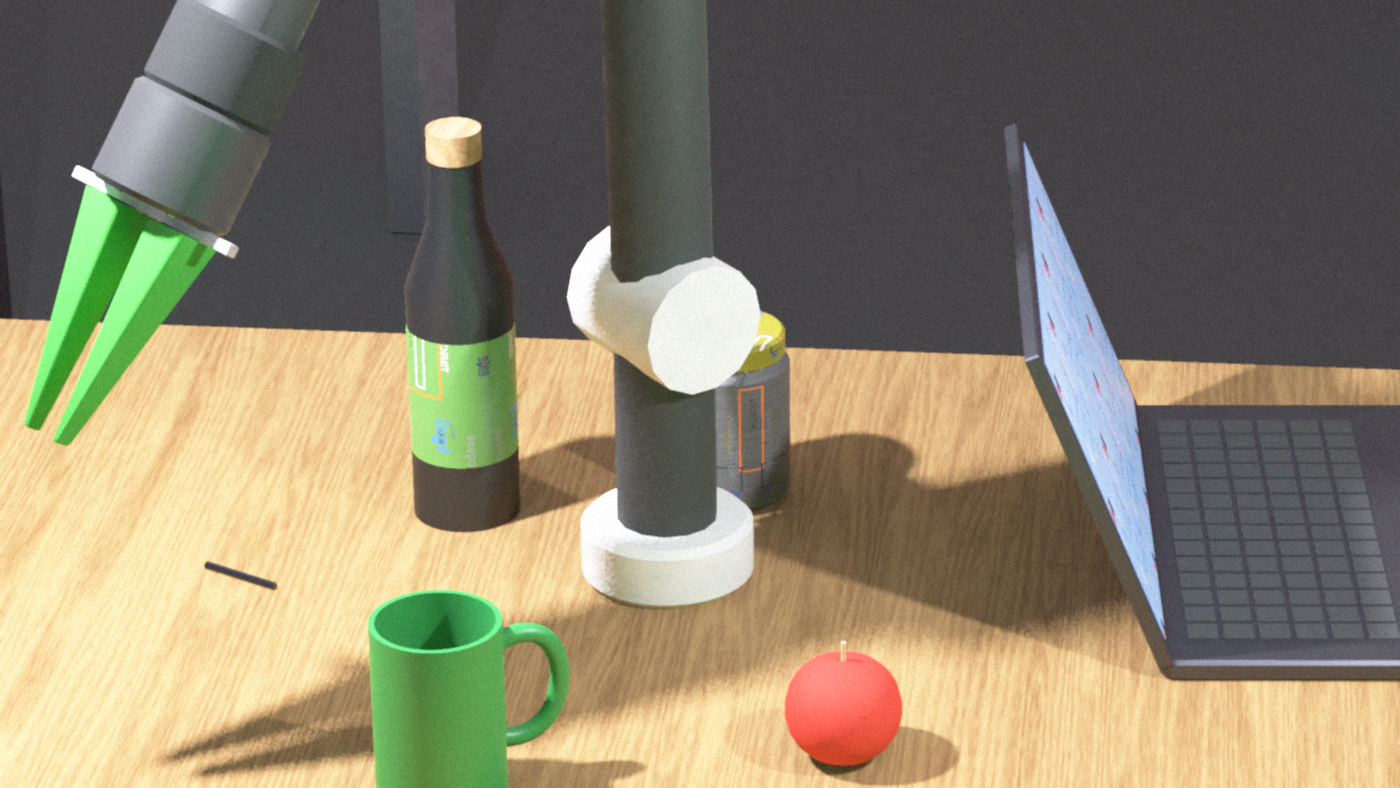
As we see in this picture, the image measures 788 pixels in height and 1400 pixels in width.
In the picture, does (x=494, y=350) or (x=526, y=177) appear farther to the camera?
(x=526, y=177)

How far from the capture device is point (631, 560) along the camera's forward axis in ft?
8.161

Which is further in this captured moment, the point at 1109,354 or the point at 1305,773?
the point at 1109,354

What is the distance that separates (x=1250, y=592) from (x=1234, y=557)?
3.9 centimetres

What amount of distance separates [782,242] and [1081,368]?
2592 mm

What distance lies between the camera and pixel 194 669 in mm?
2445

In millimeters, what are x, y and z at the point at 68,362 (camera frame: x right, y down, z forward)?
(-310, -15, 2279)

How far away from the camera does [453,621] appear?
2318 mm

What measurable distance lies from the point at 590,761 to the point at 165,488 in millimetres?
402

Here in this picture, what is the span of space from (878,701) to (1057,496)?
0.331 m

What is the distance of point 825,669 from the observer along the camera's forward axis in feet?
7.631

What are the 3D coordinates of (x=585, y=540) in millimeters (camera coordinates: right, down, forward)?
(-62, 79, 2514)

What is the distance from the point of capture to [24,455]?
2.679 m

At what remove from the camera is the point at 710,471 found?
98.38 inches

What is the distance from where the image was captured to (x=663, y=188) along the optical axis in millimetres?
2411

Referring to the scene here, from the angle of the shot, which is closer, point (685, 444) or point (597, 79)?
point (685, 444)

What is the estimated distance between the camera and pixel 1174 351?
4808mm
